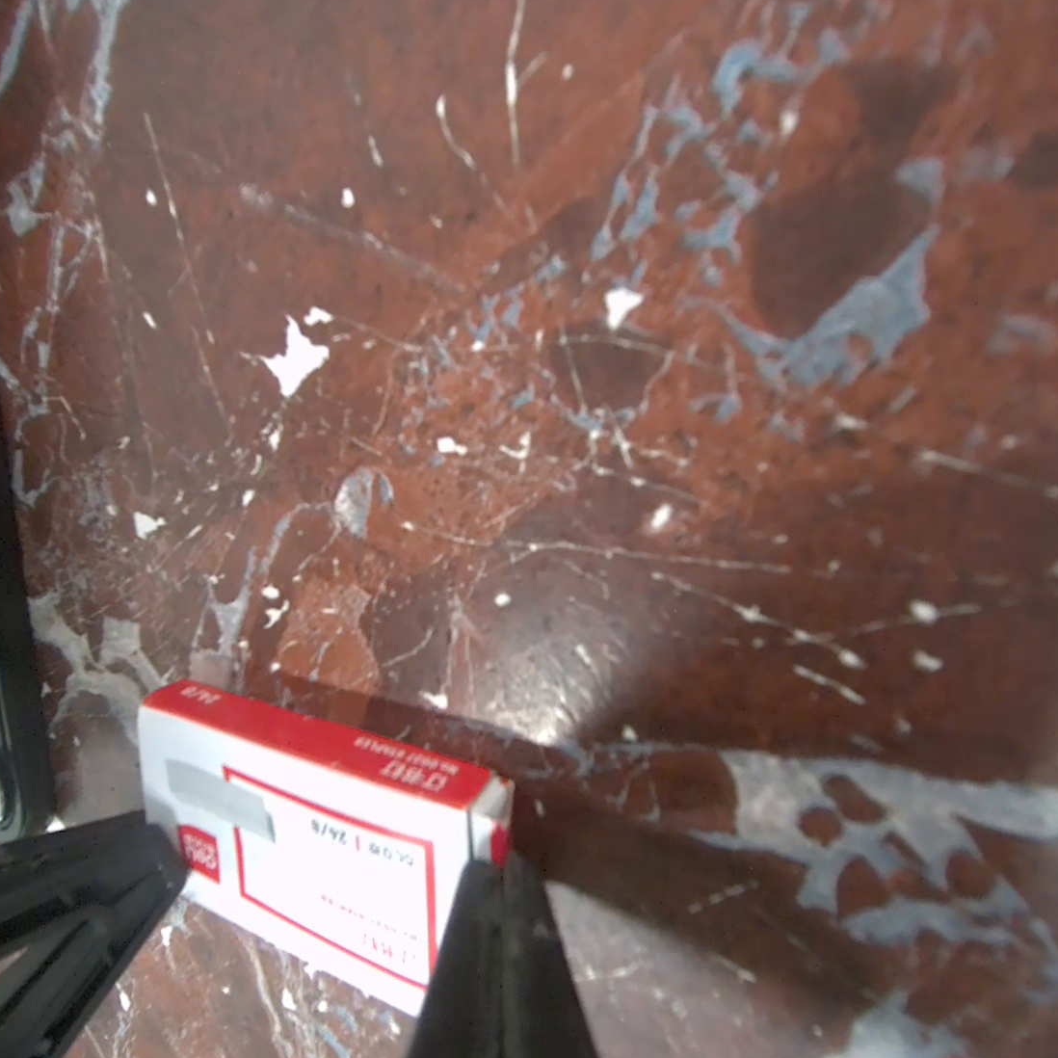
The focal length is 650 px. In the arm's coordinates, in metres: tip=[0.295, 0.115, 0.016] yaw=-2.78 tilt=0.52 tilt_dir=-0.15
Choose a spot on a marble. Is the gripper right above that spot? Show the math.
Marble: pixel (993, 437)
Where the gripper would land: (512, 844)
Gap right in the image: about 0.054 m
Gap up in the image: about 0.063 m
Image right, in the arm's axes = (cos(yaw), sin(yaw)) = (cos(-2.78), sin(-2.78)) = (-0.935, -0.354)
Image up, in the arm's axes = (-sin(yaw), cos(yaw)) = (0.354, -0.935)
Move = gap right * image right + gap up * image up = 0.054 * (-0.935, -0.354) + 0.063 * (0.354, -0.935) = (-0.028, -0.078) m
New position = tip + move = (0.295, 0.115) + (-0.028, -0.078) = (0.267, 0.037) m
Distance to move = sqrt((-0.028)^2 + (-0.078)^2) = 0.083 m
Lined up (within 0.02 m)? 0.083 >= 0.02, so no
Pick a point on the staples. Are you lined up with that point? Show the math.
Staples: pixel (330, 837)
Where the gripper would land: (512, 844)
Gap right in the image: about -0.027 m
Gap up in the image: about 0.000 m
Image right, in the arm's axes = (cos(yaw), sin(yaw)) = (cos(-2.78), sin(-2.78)) = (-0.935, -0.354)
Image up, in the arm's axes = (-sin(yaw), cos(yaw)) = (0.354, -0.935)
Move = gap right * image right + gap up * image up = -0.027 * (-0.935, -0.354) + 0.000 * (0.354, -0.935) = (0.025, 0.010) m
New position = tip + move = (0.295, 0.115) + (0.025, 0.010) = (0.320, 0.125) m
Distance to move = sqrt(0.025^2 + 0.010^2) = 0.027 m
Lined up (within 0.02 m)? 0.027 >= 0.02, so no
